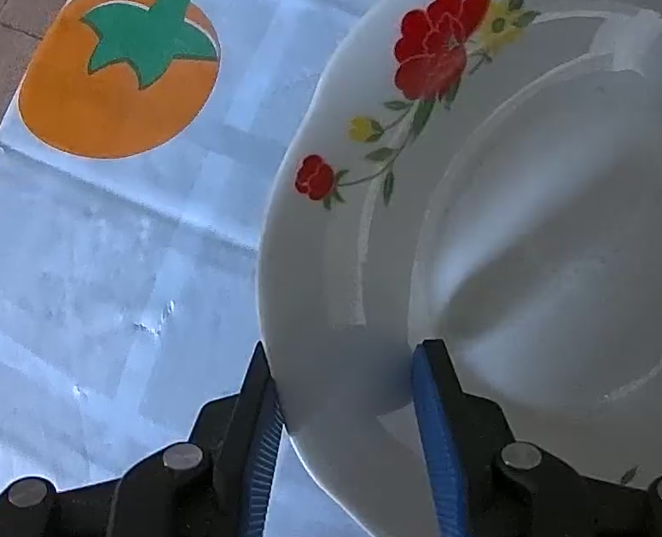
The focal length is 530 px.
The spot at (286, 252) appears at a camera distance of four inches.
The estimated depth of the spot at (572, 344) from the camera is five inches.
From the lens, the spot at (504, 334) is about five inches away.
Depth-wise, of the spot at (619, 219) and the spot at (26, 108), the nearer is the spot at (619, 219).
